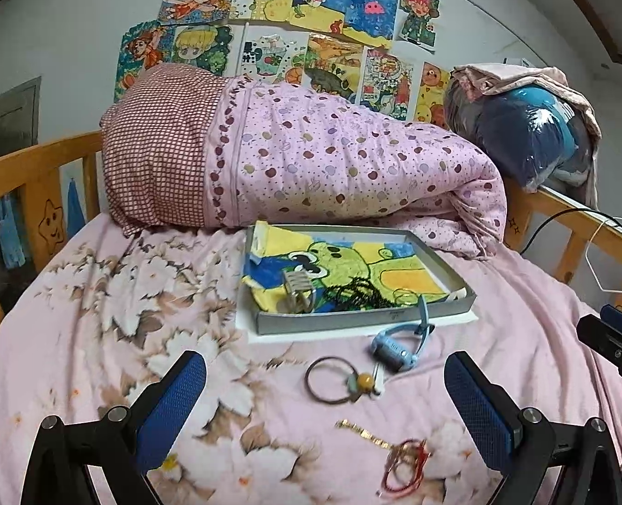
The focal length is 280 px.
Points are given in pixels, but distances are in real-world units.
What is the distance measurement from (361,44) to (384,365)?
4.257 feet

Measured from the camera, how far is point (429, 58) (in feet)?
3.60

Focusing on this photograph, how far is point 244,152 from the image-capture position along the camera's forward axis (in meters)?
0.49

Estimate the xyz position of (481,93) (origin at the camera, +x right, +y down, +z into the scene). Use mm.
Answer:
(478, -468, 607)

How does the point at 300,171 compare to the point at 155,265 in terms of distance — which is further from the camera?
the point at 300,171

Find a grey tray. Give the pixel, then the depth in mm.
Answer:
(366,319), 349 mm

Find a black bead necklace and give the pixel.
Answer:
(358, 294)

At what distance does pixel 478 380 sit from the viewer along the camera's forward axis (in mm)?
77

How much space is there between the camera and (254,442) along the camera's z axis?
0.20 metres

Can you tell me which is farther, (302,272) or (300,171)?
(300,171)

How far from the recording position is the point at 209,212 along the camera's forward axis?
511 mm

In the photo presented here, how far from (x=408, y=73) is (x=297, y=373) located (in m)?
1.41

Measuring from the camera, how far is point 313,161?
498 mm

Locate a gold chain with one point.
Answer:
[364,431]

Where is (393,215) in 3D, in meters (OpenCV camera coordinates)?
(0.190, -0.088, 0.633)

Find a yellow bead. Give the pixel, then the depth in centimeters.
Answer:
[366, 382], 26.0 centimeters

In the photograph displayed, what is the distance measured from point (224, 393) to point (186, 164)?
395mm

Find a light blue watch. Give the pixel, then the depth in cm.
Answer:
(396,347), 28.7 cm

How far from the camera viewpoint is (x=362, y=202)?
531 mm

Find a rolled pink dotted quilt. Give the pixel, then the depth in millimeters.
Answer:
(312,165), 497 millimeters

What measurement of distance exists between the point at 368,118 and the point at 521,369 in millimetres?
583

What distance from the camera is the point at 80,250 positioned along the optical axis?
361 mm
